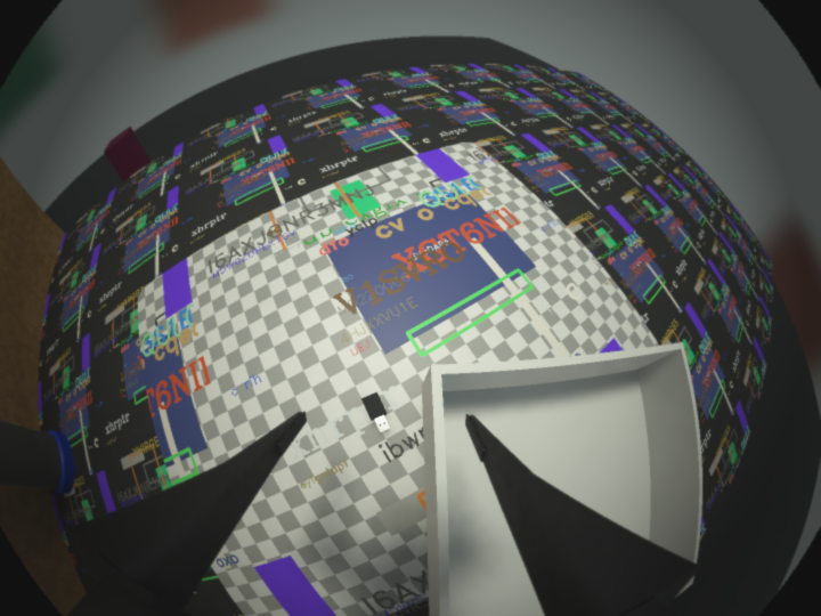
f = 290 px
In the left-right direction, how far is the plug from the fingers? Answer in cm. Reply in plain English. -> 1.3 cm left.
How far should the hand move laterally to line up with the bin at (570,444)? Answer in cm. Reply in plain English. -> Best guess: 15.6 cm right.
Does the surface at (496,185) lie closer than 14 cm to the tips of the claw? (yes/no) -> no
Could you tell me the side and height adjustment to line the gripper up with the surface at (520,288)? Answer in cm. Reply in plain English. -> Jog 12.7 cm right and 6.0 cm up.
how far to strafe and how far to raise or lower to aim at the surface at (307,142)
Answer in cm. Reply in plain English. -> 14.7 cm left and 29.4 cm up, then it's aligned.
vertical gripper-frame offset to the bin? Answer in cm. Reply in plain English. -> Should be 7.6 cm down.
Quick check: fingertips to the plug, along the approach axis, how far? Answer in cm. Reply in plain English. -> Something like 8.5 cm.
